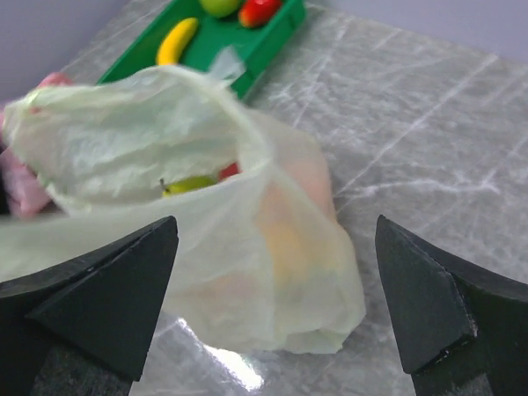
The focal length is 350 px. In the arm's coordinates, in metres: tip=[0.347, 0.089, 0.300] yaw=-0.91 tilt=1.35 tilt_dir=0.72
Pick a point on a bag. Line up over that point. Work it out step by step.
Bag: at (262, 264)
Going straight down, the gripper lands at: (338, 295)
Error right in the image ≈ -0.044 m
Error up in the image ≈ 0.012 m
Image right, in the arm's axes = (cos(yaw), sin(yaw)) = (cos(-0.91), sin(-0.91)) = (0.614, -0.790)
Image up, in the arm's axes = (-sin(yaw), cos(yaw)) = (0.790, 0.614)
Move = error right × image right + error up × image up = -0.044 × (0.614, -0.790) + 0.012 × (0.790, 0.614) = (-0.018, 0.042) m
New position = tip + move = (0.347, 0.089) + (-0.018, 0.042) = (0.329, 0.131) m
Distance to move = √((-0.018)² + 0.042²) = 0.046 m
Already lined up (within 0.02 m)? 0.046 ≥ 0.02, so no
